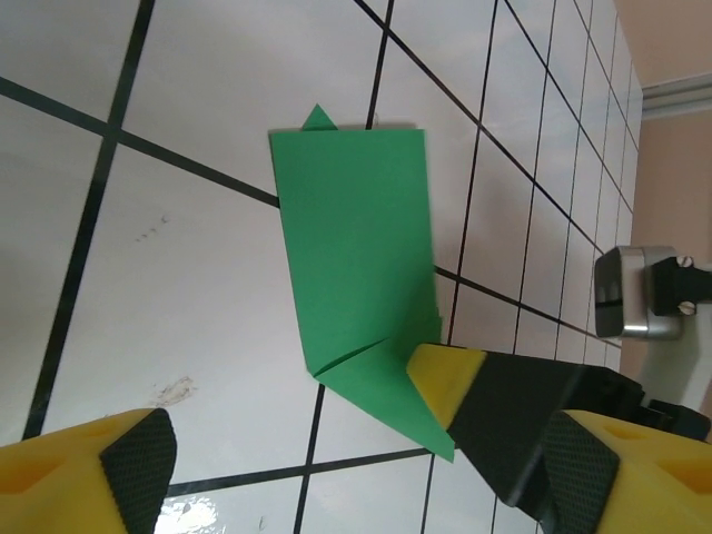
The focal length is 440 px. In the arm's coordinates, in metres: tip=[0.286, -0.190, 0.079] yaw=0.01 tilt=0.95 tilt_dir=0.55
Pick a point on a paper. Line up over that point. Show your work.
Paper: at (352, 188)
Spot straight below the gripper: (190, 373)
Error right in the image ≈ 0.075 m
Error up in the image ≈ 0.067 m
Image right, in the arm's axes = (cos(yaw), sin(yaw)) = (cos(0.01), sin(0.01)) = (1.000, 0.010)
Image up, in the arm's axes = (-sin(yaw), cos(yaw)) = (-0.010, 1.000)
Move = error right * image right + error up * image up = 0.075 * (1.000, 0.010) + 0.067 * (-0.010, 1.000) = (0.074, 0.068) m
Target = tip + move = (0.286, -0.190) + (0.074, 0.068) = (0.360, -0.122) m
Length of the move = sqrt(0.074^2 + 0.068^2) = 0.100 m
Lined up before moving (within 0.02 m)? 0.100 >= 0.02, so no
